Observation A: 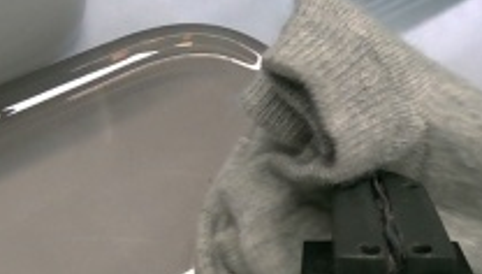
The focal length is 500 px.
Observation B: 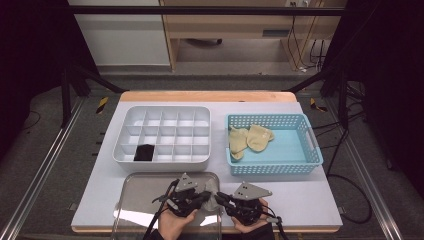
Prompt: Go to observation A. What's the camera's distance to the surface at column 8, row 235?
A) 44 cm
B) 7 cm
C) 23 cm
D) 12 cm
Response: D

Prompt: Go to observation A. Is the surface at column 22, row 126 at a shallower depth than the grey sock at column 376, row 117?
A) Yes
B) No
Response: B

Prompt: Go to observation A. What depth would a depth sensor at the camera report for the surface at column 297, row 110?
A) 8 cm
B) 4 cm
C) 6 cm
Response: A

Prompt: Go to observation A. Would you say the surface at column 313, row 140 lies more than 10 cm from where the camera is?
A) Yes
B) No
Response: B

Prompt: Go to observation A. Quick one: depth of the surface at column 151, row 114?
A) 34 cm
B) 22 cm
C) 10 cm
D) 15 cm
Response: D

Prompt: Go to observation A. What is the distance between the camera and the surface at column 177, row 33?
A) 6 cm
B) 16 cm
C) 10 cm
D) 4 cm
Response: B

